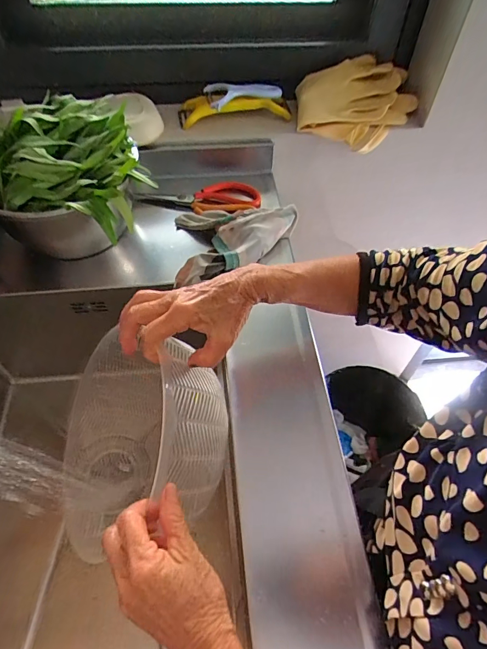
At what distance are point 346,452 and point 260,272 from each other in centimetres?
89.2

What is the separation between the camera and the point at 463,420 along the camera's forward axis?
1.011ft

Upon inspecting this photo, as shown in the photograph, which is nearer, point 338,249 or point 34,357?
point 34,357

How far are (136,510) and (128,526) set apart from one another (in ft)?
0.049

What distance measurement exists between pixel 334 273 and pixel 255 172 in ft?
1.185

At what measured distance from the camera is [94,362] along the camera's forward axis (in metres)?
0.528

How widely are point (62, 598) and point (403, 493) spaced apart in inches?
17.62

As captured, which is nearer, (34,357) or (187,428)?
(187,428)

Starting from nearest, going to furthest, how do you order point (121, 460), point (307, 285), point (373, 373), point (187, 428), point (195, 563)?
1. point (195, 563)
2. point (187, 428)
3. point (307, 285)
4. point (121, 460)
5. point (373, 373)

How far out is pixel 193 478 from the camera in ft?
1.200

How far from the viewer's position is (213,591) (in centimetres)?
29.6

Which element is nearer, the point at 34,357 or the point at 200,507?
the point at 200,507

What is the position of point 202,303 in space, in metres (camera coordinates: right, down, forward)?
(-0.038, -0.019, 0.369)

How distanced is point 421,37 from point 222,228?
0.455 m

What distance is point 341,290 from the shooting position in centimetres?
41.9

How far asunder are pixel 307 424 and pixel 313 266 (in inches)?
13.71

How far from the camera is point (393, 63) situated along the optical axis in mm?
671

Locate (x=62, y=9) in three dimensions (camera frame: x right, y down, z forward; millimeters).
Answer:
(-275, -478, 609)

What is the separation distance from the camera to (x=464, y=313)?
330mm

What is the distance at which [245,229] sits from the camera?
55.5 centimetres

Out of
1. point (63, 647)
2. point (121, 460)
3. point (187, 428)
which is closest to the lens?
point (187, 428)

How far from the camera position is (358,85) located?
2.208 ft

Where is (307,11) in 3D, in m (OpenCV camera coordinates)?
(0.111, -0.541, 0.693)
